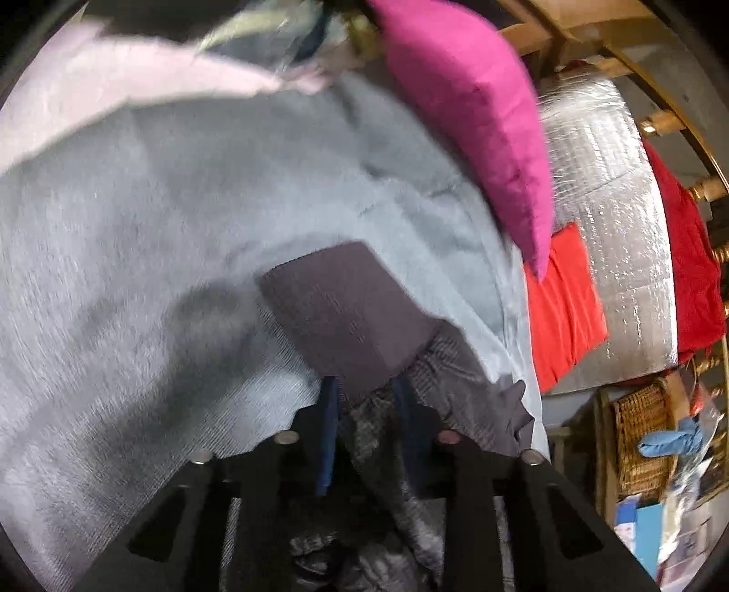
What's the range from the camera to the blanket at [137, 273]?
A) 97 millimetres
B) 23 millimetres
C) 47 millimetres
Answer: A)
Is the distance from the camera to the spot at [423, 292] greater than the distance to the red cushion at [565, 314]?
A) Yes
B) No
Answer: B)
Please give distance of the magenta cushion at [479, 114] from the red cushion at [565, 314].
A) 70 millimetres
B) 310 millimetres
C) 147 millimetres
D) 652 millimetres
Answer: D)
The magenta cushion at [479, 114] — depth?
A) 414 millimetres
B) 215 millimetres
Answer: B)
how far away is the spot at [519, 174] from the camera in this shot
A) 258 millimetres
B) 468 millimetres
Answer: A)
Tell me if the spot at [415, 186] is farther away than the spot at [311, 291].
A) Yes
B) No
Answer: A)
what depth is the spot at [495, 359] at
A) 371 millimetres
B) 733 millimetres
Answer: A)
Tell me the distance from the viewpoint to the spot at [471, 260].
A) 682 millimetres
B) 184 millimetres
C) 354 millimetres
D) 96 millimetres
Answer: C)
